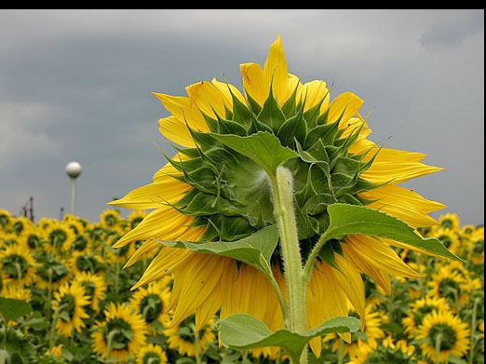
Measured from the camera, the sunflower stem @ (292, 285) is 647 mm away.
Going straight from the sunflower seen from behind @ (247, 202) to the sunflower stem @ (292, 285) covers 97 mm.
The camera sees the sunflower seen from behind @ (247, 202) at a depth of 720 mm.
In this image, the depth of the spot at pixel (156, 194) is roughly 782 mm.
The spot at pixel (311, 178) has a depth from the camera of 716 mm.
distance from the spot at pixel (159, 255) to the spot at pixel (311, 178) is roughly 148 mm
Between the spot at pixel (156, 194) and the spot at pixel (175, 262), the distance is 63 mm.
